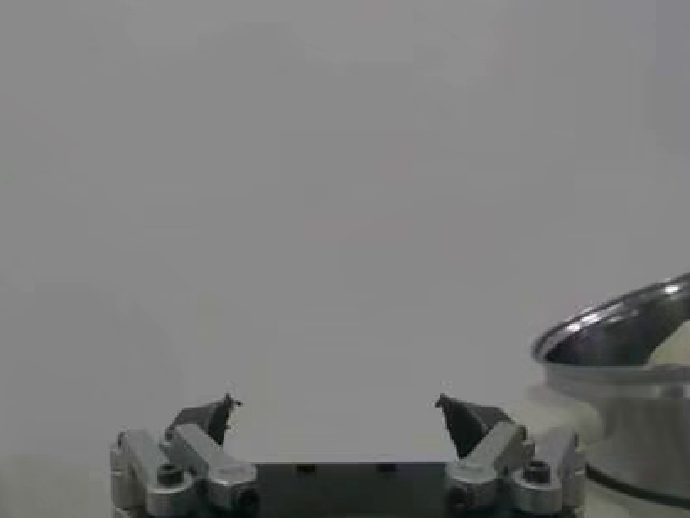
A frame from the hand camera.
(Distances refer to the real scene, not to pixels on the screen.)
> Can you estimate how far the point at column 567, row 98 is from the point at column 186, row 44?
43.6 centimetres
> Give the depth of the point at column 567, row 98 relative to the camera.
65.2 centimetres
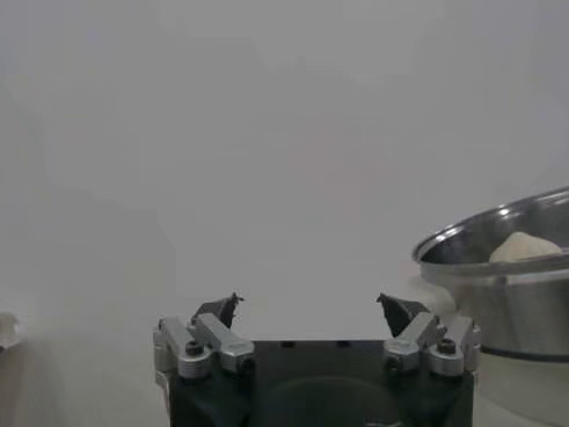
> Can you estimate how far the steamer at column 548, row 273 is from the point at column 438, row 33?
54.3 centimetres
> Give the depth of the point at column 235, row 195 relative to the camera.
64.9 centimetres
